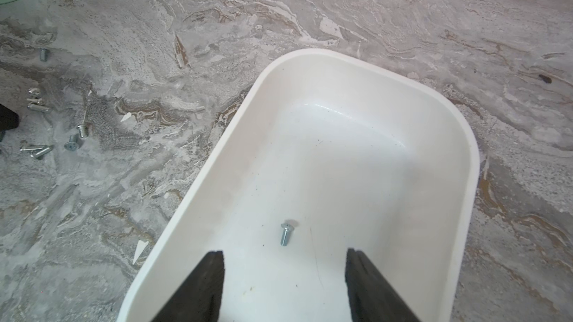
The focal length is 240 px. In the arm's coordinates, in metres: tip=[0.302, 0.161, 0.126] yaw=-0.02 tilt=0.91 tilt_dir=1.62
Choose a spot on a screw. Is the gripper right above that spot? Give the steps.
Screw: pixel (287, 225)
Where the gripper would land: (299, 255)
Error right in the image ≈ -0.010 m
Error up in the image ≈ 0.022 m
Image right, in the arm's axes = (cos(yaw), sin(yaw)) = (cos(-0.02), sin(-0.02)) = (1.000, -0.020)
Image up, in the arm's axes = (-sin(yaw), cos(yaw)) = (0.020, 1.000)
Move = error right × image right + error up × image up = -0.010 × (1.000, -0.020) + 0.022 × (0.020, 1.000) = (-0.010, 0.022) m
Target = tip + move = (0.302, 0.161) + (-0.010, 0.022) = (0.292, 0.183) m
Distance to move = √((-0.010)² + 0.022²) = 0.024 m
Lined up (within 0.02 m)? 0.024 ≥ 0.02, so no
